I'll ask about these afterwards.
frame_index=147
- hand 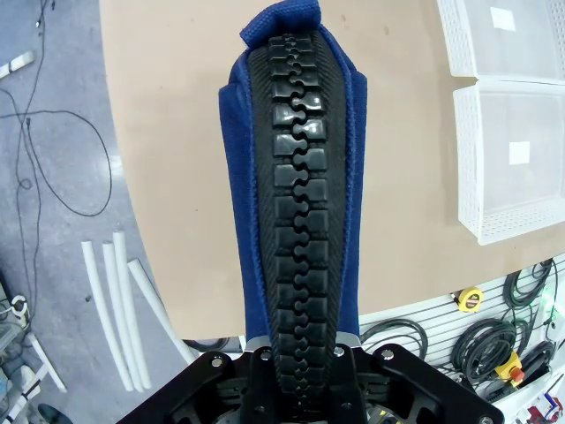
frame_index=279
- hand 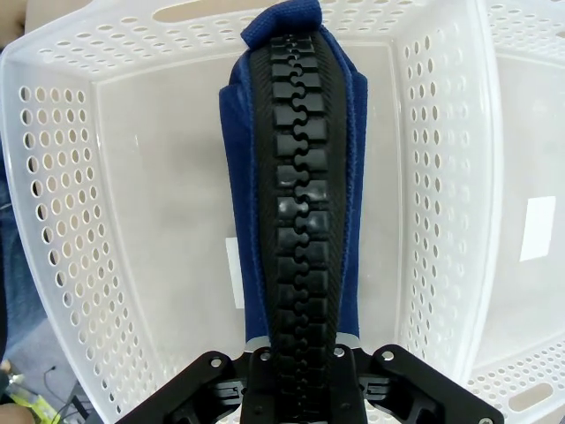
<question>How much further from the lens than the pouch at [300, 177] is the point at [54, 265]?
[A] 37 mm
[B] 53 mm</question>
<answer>[B] 53 mm</answer>
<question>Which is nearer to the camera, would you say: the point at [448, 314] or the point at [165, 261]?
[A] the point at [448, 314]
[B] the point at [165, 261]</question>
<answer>[A] the point at [448, 314]</answer>
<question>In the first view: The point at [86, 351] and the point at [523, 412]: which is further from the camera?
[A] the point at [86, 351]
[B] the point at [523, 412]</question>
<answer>[A] the point at [86, 351]</answer>
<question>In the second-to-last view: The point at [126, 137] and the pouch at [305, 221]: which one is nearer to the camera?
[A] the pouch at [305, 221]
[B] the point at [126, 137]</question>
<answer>[A] the pouch at [305, 221]</answer>
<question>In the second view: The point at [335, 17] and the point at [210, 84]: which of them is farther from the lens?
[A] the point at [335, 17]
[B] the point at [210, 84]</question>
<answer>[B] the point at [210, 84]</answer>
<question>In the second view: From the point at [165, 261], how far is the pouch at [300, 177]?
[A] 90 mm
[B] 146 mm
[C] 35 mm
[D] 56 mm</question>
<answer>[B] 146 mm</answer>
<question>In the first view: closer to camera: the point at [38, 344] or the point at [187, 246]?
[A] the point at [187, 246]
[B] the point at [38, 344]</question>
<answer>[A] the point at [187, 246]</answer>
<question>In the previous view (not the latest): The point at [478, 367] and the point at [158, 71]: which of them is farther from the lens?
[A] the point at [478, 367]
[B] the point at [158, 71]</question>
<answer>[A] the point at [478, 367]</answer>
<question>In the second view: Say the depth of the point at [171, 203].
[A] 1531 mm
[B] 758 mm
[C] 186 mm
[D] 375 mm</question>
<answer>[C] 186 mm</answer>
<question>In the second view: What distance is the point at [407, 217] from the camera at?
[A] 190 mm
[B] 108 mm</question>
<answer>[A] 190 mm</answer>
